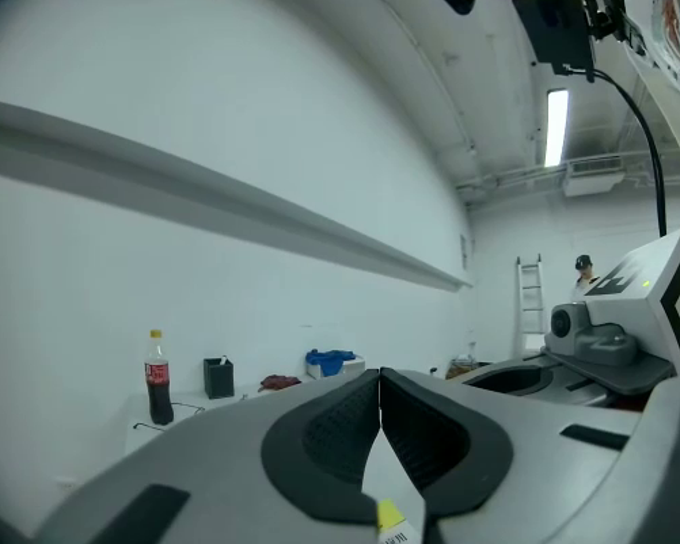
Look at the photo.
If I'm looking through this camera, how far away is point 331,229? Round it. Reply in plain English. By my estimate, point 331,229 is 42 inches from the camera.
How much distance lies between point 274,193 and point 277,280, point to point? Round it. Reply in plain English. The segment joining point 274,193 and point 277,280 has a length of 15 inches.
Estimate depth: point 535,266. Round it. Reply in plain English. The z-distance from the camera to point 535,266 is 94 inches.
